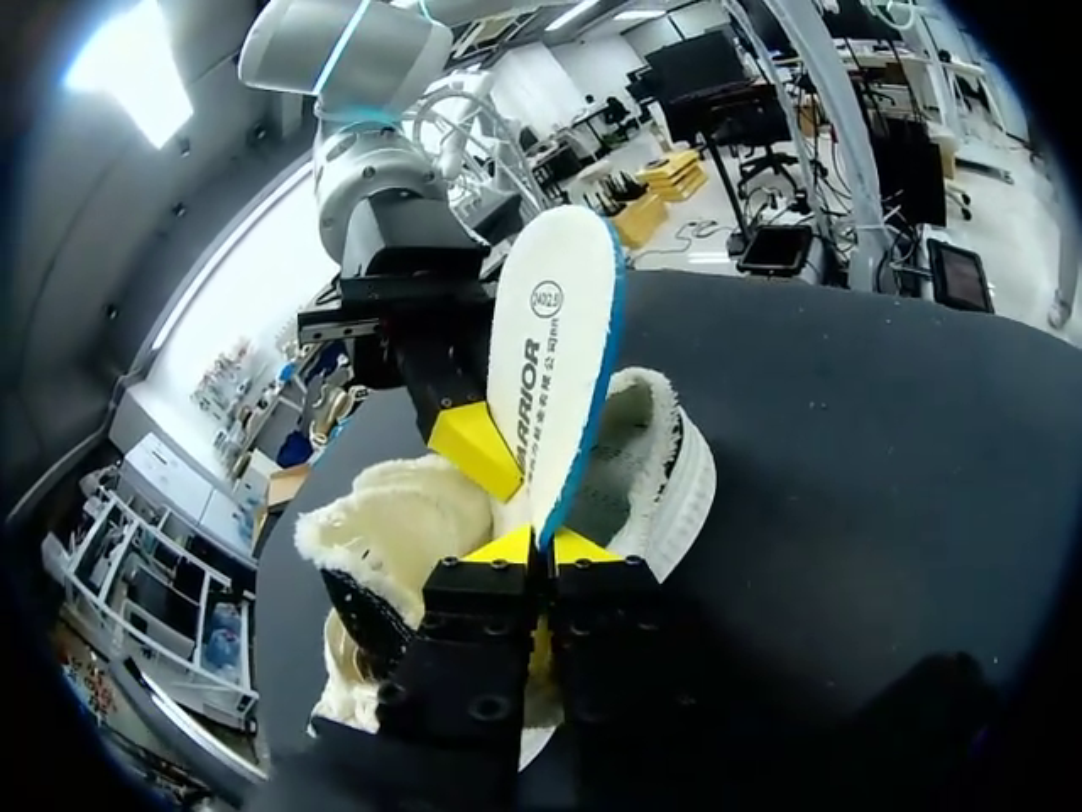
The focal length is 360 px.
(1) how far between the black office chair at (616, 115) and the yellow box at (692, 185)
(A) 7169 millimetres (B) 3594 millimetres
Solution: B
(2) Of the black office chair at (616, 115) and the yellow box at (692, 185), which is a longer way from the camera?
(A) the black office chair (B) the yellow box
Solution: A
